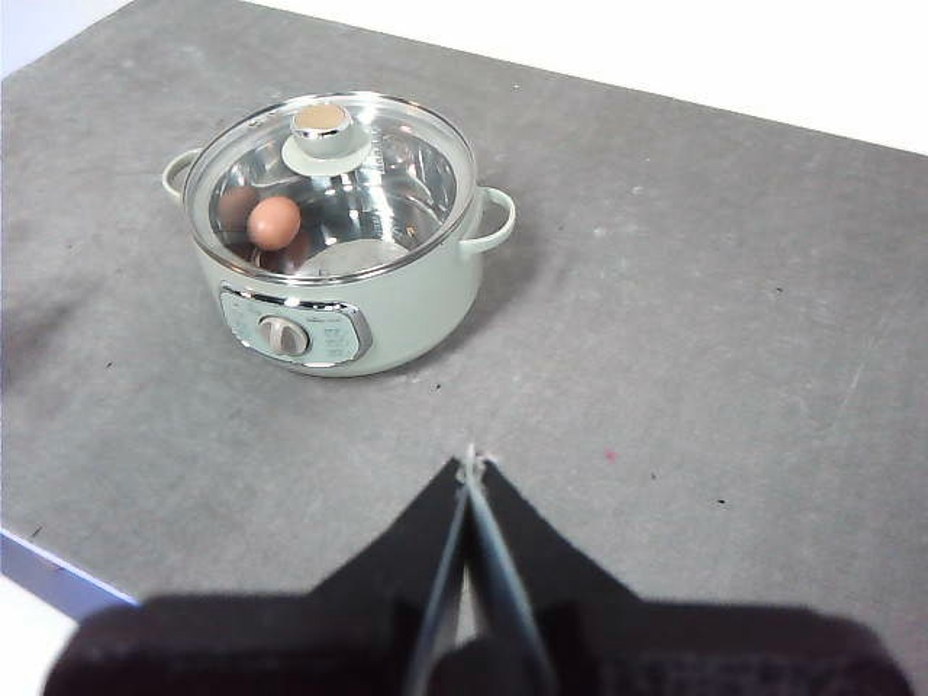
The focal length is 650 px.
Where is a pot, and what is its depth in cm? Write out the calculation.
Location: (342, 276)
Edge pixels: (212, 290), (474, 173)
Span in the image = sqrt((474 - 212)^2 + (290 - 173)^2) = 287 px
Real span ≈ 22.8 cm
Distance = focal length * real span / span in the image = 650 * 22.8 / 287 = 51.6 cm
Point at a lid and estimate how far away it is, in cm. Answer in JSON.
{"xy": [329, 187], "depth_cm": 60.2}
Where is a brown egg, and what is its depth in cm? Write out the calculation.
Location: (276, 216)
Edge pixels: (274, 197), (274, 250)
Span in the image = 250 - 197 = 53 px
Real span ≈ 4.6 cm
Distance = focal length * real span / span in the image = 650 * 4.6 / 53 = 56.4 cm
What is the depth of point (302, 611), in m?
0.056
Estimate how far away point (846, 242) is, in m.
0.664
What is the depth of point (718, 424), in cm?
54.4
